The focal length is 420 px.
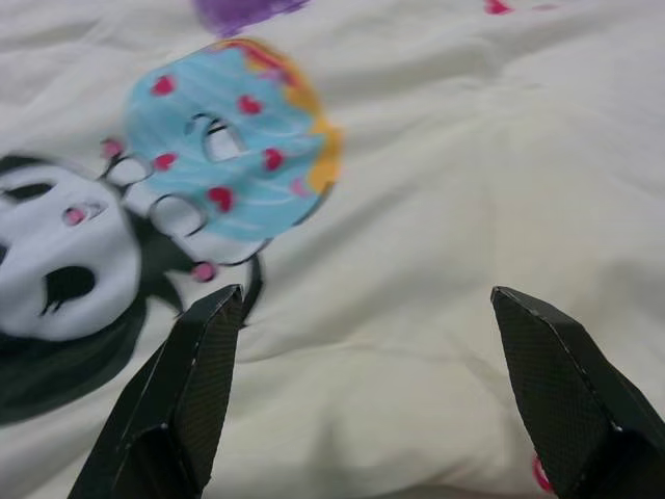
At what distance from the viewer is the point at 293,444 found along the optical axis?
0.178m

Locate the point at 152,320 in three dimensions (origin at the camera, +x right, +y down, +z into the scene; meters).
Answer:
(-0.084, 0.033, 0.198)

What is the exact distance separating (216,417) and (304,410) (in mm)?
106

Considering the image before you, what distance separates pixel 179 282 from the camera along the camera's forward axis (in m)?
0.203

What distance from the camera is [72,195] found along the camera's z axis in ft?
0.691

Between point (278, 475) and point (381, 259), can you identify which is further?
point (381, 259)

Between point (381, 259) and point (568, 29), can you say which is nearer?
point (381, 259)

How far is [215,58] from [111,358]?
0.176 meters

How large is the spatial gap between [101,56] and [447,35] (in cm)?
23.6

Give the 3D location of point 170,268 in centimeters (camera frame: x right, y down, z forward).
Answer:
(-7.7, 1.0, 20.4)

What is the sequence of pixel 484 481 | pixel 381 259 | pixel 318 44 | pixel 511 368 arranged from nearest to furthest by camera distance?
pixel 511 368
pixel 484 481
pixel 381 259
pixel 318 44

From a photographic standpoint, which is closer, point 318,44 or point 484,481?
point 484,481

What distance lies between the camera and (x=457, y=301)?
20.2 cm

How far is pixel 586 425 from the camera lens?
7.1 centimetres

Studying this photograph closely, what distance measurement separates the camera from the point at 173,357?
0.252 ft

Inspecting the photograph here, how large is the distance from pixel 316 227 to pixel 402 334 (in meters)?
0.067

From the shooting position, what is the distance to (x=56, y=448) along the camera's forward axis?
0.174 m

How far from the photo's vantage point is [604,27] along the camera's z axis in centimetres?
29.5

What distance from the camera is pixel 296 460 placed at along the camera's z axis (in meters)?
0.177

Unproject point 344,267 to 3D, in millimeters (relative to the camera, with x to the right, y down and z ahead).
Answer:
(6, 9, 209)

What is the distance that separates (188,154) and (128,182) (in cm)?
3.4

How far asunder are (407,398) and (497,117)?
0.571ft

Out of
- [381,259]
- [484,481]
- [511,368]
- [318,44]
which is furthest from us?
[318,44]
